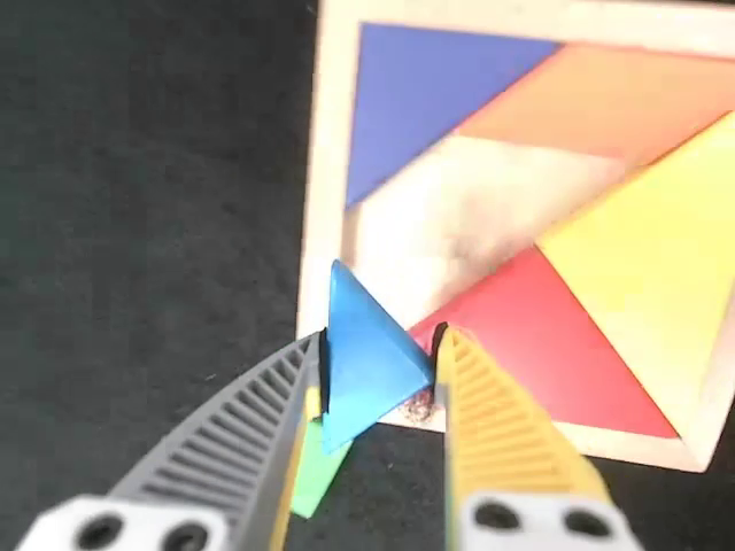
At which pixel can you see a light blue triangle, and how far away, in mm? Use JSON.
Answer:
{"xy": [365, 370], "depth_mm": 122}

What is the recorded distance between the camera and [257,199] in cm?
14.8

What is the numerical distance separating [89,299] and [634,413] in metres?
0.166

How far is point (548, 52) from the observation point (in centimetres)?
12.6

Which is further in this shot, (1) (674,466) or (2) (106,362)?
(2) (106,362)

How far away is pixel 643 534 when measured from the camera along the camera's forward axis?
16.2 centimetres

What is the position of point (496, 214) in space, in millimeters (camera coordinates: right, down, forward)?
(38, -15, 140)

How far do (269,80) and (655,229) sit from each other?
0.346ft

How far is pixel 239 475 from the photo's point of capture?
8.4 centimetres

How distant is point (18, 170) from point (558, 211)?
156mm

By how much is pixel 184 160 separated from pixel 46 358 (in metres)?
0.086

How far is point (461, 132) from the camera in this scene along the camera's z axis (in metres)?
0.134

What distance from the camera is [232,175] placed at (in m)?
0.147

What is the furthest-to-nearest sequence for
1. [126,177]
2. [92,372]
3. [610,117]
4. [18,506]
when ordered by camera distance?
[18,506] > [92,372] > [126,177] > [610,117]

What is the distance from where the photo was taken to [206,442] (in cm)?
9.0

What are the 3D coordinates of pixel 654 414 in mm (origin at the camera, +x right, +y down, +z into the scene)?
(82, 40, 144)

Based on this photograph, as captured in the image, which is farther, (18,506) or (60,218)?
(18,506)

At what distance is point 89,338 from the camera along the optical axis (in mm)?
170
